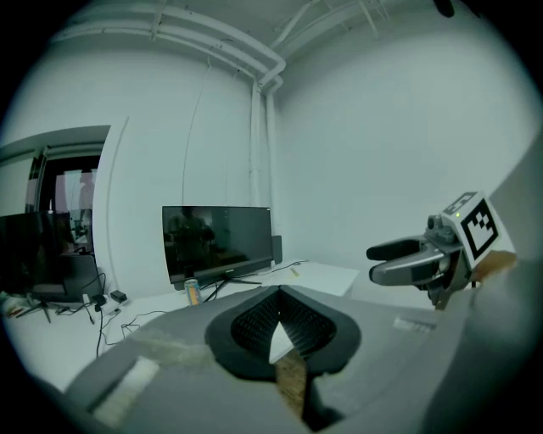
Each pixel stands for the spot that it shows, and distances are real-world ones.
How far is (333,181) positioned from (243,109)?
1.10 meters

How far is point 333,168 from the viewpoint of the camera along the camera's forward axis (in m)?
0.91

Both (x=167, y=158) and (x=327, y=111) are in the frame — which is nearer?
(x=167, y=158)

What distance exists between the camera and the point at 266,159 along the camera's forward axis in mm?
1159

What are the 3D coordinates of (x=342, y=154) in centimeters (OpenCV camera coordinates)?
(52.1, -49.2, 85.2)

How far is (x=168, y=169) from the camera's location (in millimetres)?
648

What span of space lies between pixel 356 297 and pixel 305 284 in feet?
1.67

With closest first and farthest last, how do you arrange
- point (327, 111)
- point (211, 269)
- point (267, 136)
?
point (211, 269)
point (327, 111)
point (267, 136)

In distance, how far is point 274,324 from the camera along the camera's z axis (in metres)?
0.09

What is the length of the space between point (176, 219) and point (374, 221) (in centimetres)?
113.5

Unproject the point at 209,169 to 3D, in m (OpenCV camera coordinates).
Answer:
(-0.467, -0.352, 0.829)

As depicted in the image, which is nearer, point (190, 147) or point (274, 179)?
point (190, 147)

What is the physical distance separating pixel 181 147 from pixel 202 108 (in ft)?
1.36

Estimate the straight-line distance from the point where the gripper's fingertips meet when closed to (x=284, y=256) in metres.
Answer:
1.10

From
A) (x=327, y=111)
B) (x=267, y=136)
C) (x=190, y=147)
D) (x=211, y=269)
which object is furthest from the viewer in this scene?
(x=267, y=136)

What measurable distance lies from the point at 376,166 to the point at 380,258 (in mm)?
816

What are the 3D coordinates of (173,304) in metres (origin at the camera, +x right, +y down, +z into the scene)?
(-0.473, 0.406, 0.441)

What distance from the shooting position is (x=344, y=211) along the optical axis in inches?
34.15

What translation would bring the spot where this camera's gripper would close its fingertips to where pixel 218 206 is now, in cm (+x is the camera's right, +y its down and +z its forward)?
(-30.3, -11.9, 53.4)

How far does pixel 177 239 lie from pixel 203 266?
0.18 metres

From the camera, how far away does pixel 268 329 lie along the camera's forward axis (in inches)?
3.23

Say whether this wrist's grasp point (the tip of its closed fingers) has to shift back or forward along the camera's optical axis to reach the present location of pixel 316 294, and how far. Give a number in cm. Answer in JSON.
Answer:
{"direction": "back", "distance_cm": 2.5}

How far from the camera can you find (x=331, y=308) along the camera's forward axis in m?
0.06

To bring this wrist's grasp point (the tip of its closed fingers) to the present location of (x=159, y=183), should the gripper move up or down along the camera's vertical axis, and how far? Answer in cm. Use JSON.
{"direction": "up", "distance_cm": 27.0}

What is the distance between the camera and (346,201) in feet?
2.81

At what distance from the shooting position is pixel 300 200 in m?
1.15

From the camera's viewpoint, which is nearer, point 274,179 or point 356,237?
point 356,237
